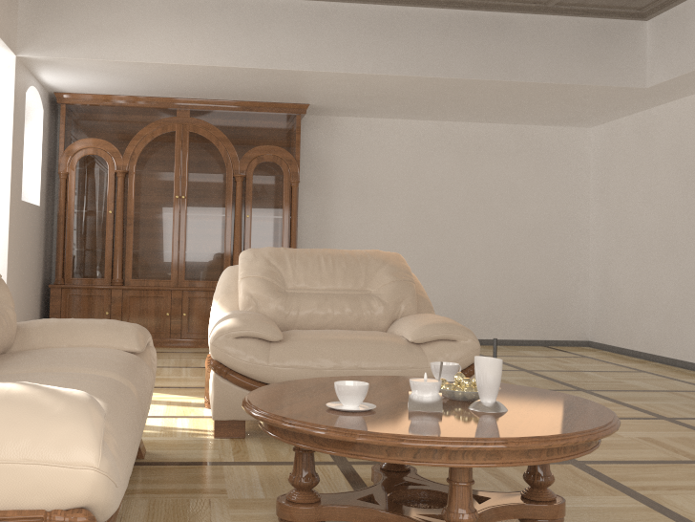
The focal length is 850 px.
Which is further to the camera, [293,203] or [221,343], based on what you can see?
[293,203]

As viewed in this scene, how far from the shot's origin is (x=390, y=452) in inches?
88.4

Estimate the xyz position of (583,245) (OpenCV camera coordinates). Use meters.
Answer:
(2.48, -0.17, 9.07)

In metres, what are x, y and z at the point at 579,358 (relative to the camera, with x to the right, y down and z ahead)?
(2.08, 0.88, 7.84)

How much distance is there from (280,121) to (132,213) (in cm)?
163

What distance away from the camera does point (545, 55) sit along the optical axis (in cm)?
687

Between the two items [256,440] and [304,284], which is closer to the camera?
[256,440]

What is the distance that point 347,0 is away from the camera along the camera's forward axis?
21.4 feet

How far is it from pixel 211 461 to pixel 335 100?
192 inches

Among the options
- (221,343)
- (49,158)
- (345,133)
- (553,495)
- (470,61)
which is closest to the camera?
(553,495)

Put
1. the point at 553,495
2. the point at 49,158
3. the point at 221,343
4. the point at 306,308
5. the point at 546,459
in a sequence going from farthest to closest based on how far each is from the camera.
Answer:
the point at 49,158, the point at 306,308, the point at 221,343, the point at 553,495, the point at 546,459

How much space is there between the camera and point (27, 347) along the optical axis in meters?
3.22

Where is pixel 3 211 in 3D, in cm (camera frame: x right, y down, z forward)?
(-255, -36, 612)

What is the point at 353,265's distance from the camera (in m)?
4.69

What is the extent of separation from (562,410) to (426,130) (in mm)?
6370

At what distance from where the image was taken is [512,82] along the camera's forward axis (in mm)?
6878

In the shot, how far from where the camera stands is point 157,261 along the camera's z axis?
7.73 metres

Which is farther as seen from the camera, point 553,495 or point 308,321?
point 308,321

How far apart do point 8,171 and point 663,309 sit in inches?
222

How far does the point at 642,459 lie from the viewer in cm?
383

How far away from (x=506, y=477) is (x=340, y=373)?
929 mm

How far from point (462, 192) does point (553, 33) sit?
7.55ft

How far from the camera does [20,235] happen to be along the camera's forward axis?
655 cm
